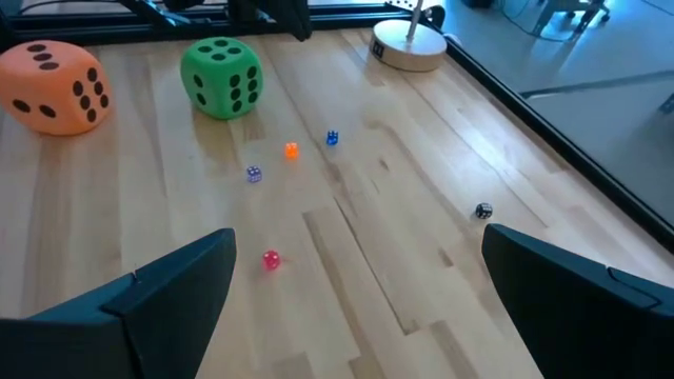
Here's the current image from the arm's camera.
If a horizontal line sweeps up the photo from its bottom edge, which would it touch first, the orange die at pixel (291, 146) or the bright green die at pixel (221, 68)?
the orange die
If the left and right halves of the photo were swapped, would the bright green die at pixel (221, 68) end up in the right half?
yes
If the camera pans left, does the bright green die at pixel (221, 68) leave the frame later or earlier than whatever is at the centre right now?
later
